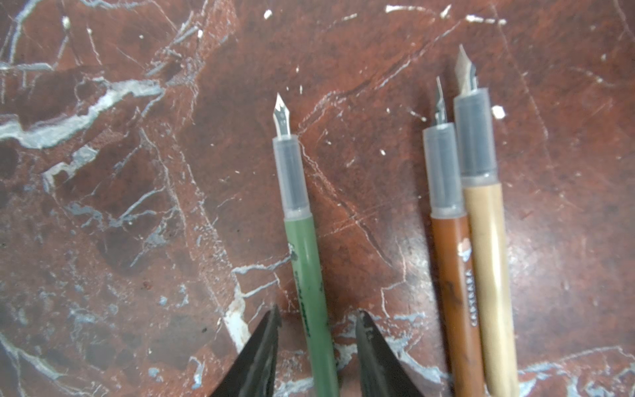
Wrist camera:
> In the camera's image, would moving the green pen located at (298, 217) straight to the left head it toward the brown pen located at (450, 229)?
No.
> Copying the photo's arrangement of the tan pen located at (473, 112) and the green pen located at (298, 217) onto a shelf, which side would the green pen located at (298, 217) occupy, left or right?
Left.
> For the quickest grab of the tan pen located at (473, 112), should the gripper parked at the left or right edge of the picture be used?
Right.
